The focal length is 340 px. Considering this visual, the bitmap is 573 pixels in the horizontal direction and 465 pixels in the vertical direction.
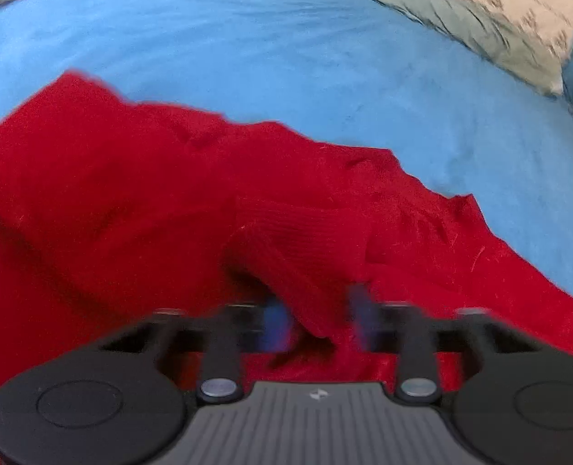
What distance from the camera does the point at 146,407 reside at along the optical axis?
2.05 inches

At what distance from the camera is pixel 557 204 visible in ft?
0.96

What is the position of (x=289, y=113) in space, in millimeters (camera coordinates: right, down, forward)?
(1, -107, 291)

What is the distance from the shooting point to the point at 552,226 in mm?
262

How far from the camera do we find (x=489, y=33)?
695mm

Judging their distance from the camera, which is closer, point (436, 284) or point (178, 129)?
point (436, 284)

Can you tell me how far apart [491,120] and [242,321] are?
1.565ft

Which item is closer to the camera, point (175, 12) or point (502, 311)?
point (502, 311)

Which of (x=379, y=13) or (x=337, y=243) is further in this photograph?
(x=379, y=13)

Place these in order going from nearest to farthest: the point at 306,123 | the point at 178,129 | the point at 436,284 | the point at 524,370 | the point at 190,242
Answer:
1. the point at 524,370
2. the point at 190,242
3. the point at 436,284
4. the point at 178,129
5. the point at 306,123

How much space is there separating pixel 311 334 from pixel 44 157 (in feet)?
0.68

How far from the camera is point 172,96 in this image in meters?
0.28

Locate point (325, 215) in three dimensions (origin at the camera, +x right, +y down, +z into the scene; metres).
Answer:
(0.018, -0.008, 0.154)

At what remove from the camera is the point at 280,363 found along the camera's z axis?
12.3cm

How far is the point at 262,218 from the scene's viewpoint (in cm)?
15.7

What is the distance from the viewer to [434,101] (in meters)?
0.40

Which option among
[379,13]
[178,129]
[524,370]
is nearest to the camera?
[524,370]

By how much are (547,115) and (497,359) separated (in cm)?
74.3

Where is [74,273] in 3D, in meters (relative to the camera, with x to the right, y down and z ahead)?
(-0.098, 0.019, 0.133)

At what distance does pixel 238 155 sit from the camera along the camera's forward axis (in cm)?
21.6

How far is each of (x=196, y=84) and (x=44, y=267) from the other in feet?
0.75

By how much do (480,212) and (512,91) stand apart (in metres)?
0.56

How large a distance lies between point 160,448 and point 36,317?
117 millimetres
